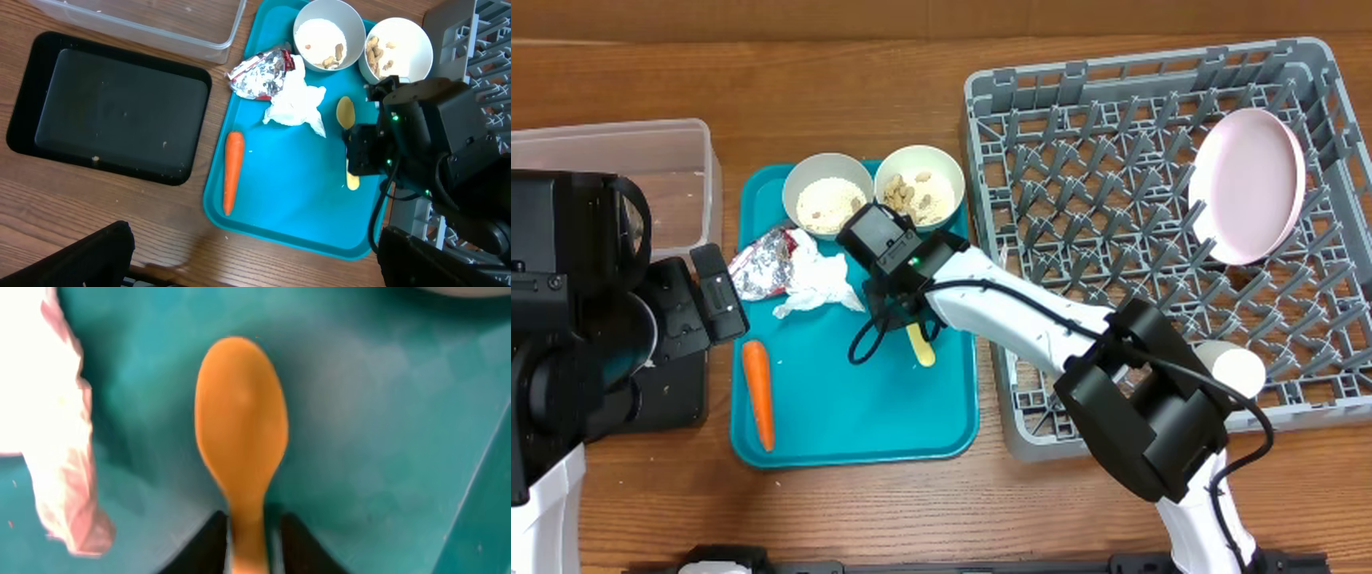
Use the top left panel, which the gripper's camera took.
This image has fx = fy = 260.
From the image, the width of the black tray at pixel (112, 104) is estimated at 27.3 centimeters.
